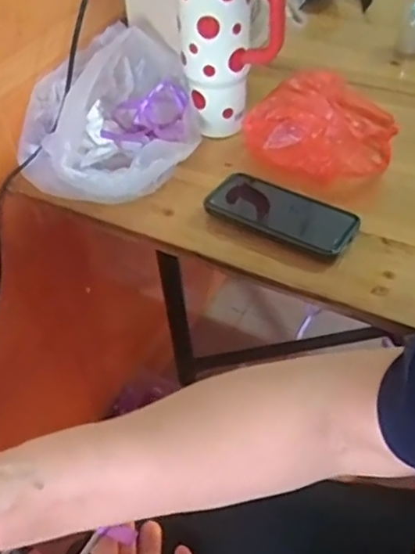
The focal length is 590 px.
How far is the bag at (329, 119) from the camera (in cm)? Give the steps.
Endpoints: (242, 127), (398, 127)
Actual size ~ 19.5 cm
Size in the image = 398 - 242 = 156 px
Distance from the camera = focal length * actual size / size in the image = 590 * 19.5 / 156 = 73.8 cm
